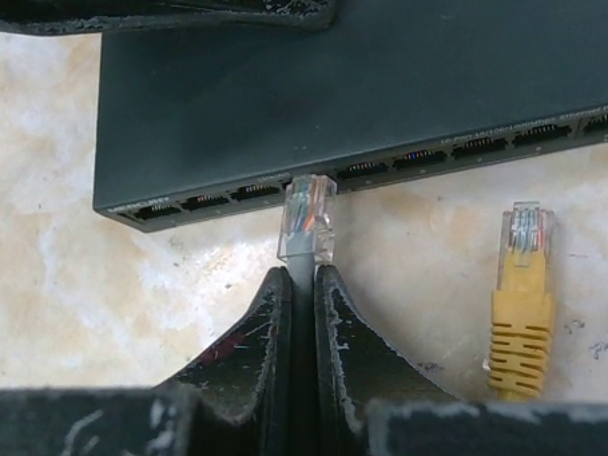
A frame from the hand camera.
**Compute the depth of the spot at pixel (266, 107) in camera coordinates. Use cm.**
about 14.6 cm

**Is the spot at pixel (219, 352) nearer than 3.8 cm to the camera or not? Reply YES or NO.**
NO

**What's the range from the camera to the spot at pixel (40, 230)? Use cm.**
about 18.9 cm

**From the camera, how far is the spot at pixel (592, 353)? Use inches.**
about 5.1 in

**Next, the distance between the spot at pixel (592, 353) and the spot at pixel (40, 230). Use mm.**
about 164 mm

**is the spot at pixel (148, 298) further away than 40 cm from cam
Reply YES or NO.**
NO

